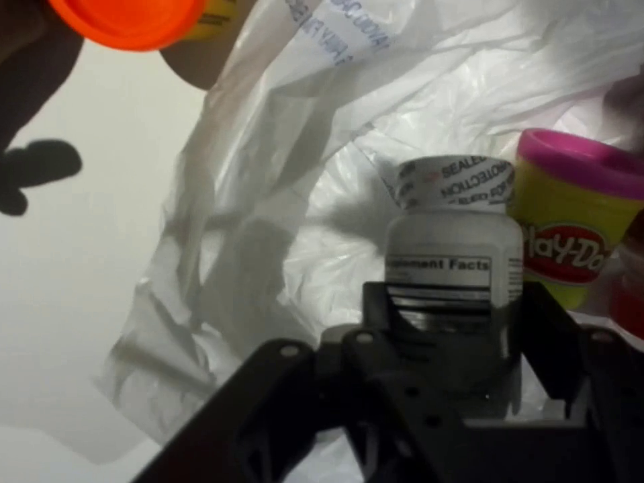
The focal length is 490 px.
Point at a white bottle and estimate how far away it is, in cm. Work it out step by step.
Location: (456, 237)
Endpoints: (451, 332), (457, 157)
Size in pixels = √((457 − 451)² + (332 − 157)²) = 175 px
Actual size ≈ 5.4 cm
Distance = focal length × actual size ÷ size in pixels = 490 × 5.4 ÷ 175 = 15.1 cm
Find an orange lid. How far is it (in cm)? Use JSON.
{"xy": [127, 24], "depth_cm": 14.6}
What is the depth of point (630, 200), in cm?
15.8
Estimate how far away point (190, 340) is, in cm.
15.1
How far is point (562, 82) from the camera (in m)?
0.184
